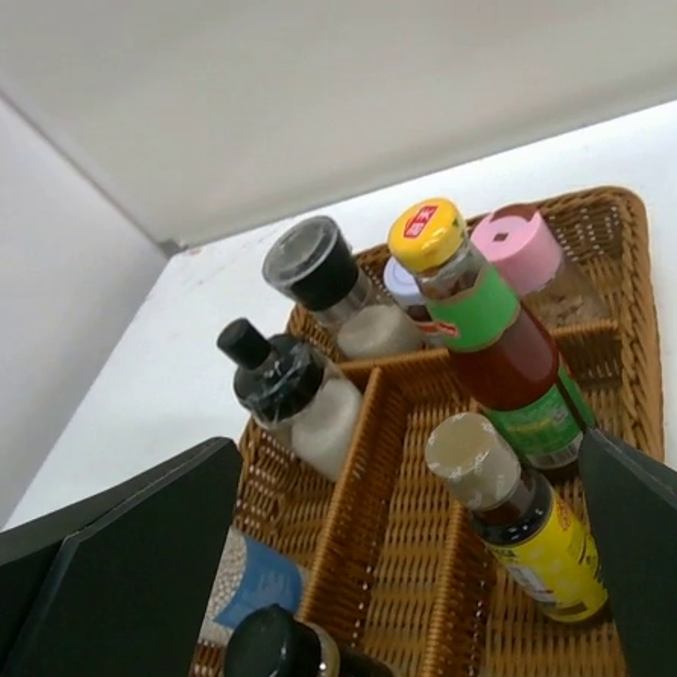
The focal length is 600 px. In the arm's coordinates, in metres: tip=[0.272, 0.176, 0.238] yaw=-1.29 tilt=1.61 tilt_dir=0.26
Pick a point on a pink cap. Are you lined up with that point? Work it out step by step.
Pink cap: at (513, 239)
Where the gripper would land, going straight down: (629, 673)
Gap right in the picture: about 0.011 m (measured in the arm's xy plane; from this camera angle, the point appears left of the landing spot)
Gap up in the picture: about 0.201 m
Picture right, in the arm's axes = (cos(yaw), sin(yaw)) = (cos(-1.29), sin(-1.29)) = (0.277, -0.961)
Picture up, in the arm's axes = (-sin(yaw), cos(yaw)) = (0.961, 0.277)
Move = gap right * picture right + gap up * picture up = 0.011 * (0.277, -0.961) + 0.201 * (0.961, 0.277) = (0.196, 0.045) m
New position = tip + move = (0.272, 0.176) + (0.196, 0.045) = (0.468, 0.221) m
Length of the move = sqrt(0.196^2 + 0.045^2) = 0.201 m
Lined up (within 0.02 m)? 0.201 >= 0.02, so no
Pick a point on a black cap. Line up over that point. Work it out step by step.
Black cap: at (270, 661)
Where the gripper would land, going straight down: (629, 673)
Gap right in the picture: about -0.130 m
Gap up in the picture: about -0.004 m
Picture right, in the arm's axes = (cos(yaw), sin(yaw)) = (cos(-1.29), sin(-1.29)) = (0.277, -0.961)
Picture up, in the arm's axes = (-sin(yaw), cos(yaw)) = (0.961, 0.277)
Move = gap right * picture right + gap up * picture up = -0.130 * (0.277, -0.961) + (-0.004) * (0.961, 0.277) = (-0.040, 0.124) m
New position = tip + move = (0.272, 0.176) + (-0.040, 0.124) = (0.232, 0.300) m
Length of the move = sqrt((-0.040)^2 + 0.124^2) = 0.130 m
Lined up to begin with (within 0.02 m)? 0.130 >= 0.02, so no
